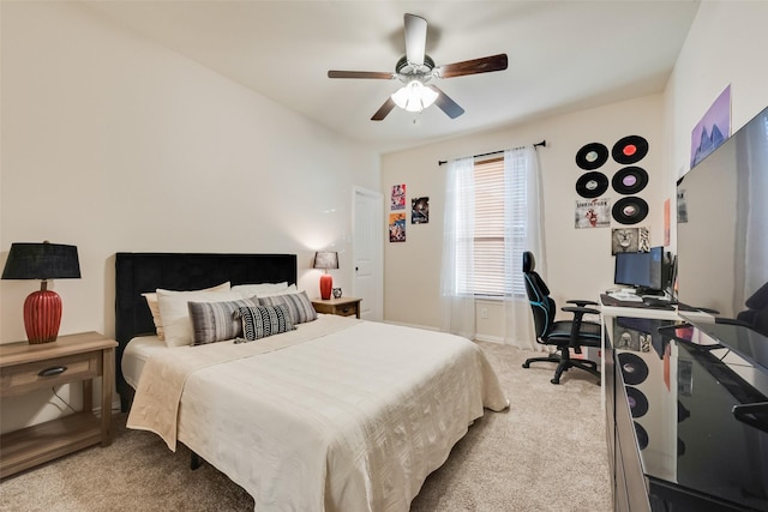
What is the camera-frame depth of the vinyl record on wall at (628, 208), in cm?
334.2
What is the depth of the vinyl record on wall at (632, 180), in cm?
334.6
